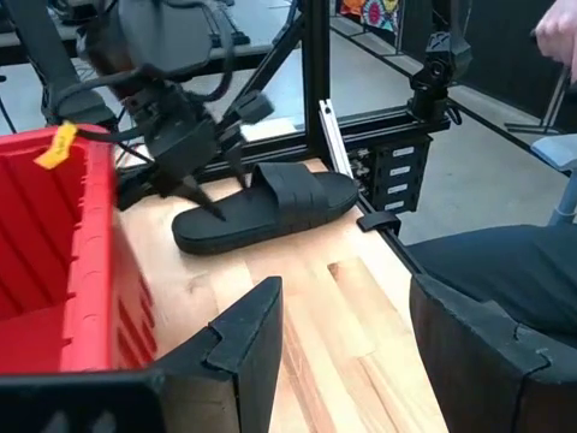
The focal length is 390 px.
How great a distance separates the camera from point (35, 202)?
0.382 meters

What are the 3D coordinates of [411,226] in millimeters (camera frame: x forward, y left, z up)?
(1840, -594, -49)

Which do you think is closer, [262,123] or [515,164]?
[262,123]

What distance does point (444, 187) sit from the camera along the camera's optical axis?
81.94 inches

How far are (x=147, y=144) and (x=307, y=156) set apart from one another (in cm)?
39.6

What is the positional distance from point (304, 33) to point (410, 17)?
10.484 feet

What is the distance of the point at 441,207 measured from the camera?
1943mm

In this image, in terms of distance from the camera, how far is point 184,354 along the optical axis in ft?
0.212

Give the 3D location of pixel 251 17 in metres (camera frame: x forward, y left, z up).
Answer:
(1.215, 0.112, 0.616)

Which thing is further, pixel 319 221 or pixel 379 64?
pixel 379 64

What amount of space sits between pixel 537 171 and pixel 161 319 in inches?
92.52

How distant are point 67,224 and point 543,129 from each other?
9.459 feet

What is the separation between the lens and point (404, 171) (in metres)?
0.782

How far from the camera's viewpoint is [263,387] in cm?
7.9

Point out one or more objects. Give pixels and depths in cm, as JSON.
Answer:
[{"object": "small yellow tag", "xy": [57, 143], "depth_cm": 33.0}]

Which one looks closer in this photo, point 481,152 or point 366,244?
point 366,244

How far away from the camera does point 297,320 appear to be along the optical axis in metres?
0.435

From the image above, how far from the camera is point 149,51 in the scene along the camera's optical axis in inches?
10.84
